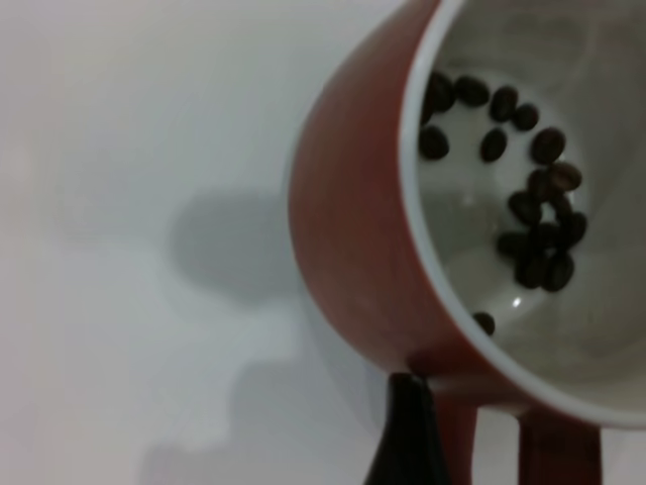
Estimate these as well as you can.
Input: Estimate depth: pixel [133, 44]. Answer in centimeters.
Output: 18.3cm.
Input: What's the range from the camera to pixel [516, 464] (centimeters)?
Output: 19.6cm.
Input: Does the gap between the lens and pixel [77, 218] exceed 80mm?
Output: Yes.
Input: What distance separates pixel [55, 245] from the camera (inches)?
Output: 7.0in.
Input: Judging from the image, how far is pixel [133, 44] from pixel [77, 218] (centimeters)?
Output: 5.4cm.
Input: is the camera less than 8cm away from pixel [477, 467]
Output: No.
